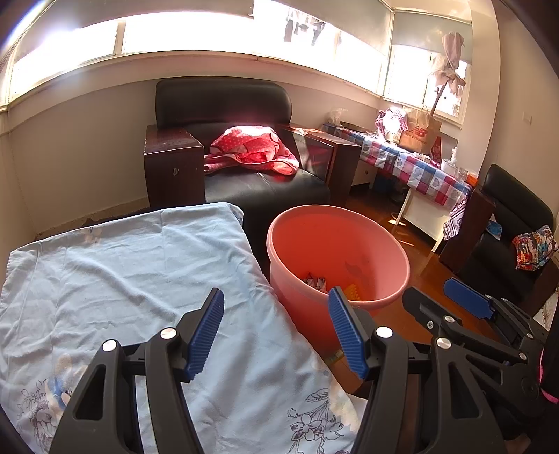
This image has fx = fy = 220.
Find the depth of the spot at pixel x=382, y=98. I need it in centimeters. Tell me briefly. The spot at pixel x=382, y=98 has a depth from the camera of 174.2cm.
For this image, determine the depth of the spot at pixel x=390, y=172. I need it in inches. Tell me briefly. The z-distance from the camera to the spot at pixel x=390, y=172 is 52.0in.
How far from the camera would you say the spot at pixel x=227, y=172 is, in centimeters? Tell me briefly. The spot at pixel x=227, y=172 is at a depth of 85.7cm.
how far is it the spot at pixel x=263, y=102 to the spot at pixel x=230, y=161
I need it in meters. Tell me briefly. Going straight from the spot at pixel x=263, y=102 to the spot at pixel x=230, y=161 covers 0.502m.
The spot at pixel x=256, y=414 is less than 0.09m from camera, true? nope
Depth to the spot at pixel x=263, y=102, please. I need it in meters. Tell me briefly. From the viewpoint of this photo, the spot at pixel x=263, y=102 is 1.061m away.
